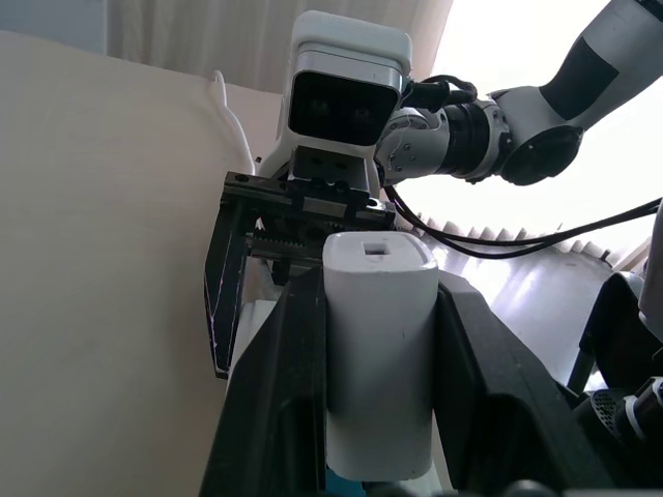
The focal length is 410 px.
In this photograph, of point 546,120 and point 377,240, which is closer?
point 377,240

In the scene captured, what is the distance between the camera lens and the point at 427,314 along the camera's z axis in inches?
2.99

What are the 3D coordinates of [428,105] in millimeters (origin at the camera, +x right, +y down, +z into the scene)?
(67, -101, 279)

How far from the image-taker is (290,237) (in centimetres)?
18.1

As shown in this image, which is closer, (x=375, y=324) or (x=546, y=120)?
(x=375, y=324)

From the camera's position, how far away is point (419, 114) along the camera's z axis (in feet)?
0.91

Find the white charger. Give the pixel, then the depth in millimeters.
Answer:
[378,353], 75 millimeters

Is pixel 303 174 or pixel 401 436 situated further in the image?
pixel 303 174

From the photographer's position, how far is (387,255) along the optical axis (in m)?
0.08

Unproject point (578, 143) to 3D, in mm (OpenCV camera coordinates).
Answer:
(180, -79, 291)

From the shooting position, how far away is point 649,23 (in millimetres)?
244

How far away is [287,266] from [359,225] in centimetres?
3.8

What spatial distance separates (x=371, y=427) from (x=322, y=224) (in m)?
0.11

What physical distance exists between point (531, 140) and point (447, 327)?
26.3 cm

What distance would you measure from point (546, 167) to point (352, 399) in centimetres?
29.0

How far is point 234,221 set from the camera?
17.2 cm

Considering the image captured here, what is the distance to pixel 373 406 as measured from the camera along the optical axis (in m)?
0.08

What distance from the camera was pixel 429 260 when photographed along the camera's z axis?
0.08 m
